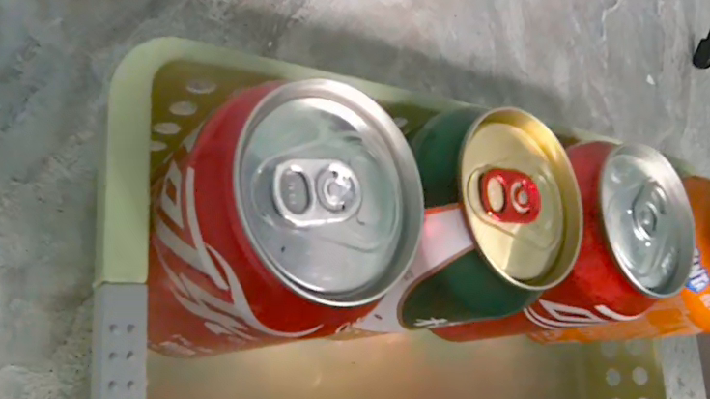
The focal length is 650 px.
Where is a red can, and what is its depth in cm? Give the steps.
Pixel: (288, 213)
Edge pixels: (260, 85), (295, 339)
Span in the image = √((295 - 260)² + (339 - 85)²) = 256 px
True span ≈ 5.8 cm
Distance = focal length × true span / span in the image = 650 × 5.8 / 256 = 14.7 cm
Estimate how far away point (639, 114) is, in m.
0.46
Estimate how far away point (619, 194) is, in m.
0.23
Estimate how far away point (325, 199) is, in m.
0.16
